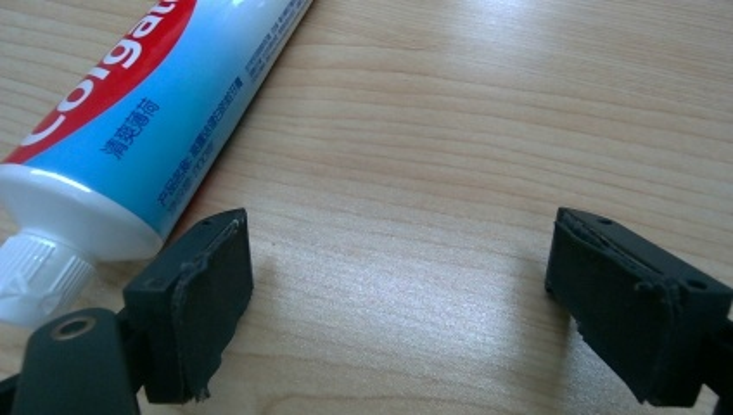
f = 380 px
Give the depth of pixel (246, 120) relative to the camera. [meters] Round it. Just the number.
0.13

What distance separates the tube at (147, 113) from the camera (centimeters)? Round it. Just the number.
9

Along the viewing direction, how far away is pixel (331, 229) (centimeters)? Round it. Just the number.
11

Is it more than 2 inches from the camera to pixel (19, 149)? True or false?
True

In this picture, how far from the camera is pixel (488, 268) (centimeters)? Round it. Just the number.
11

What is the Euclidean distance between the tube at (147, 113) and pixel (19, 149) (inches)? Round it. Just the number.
1

